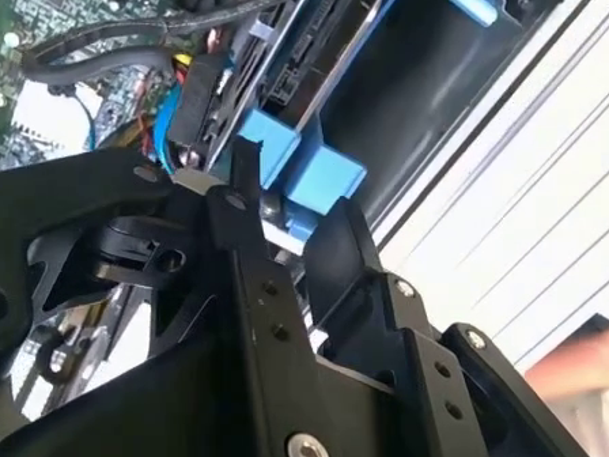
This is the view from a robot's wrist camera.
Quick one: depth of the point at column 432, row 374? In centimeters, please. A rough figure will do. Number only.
9
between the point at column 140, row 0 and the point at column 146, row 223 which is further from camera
point at column 140, row 0
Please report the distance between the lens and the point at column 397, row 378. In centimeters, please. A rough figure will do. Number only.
10
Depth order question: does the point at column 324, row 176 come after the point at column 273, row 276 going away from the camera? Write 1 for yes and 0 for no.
1
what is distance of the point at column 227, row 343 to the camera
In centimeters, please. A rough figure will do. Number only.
8
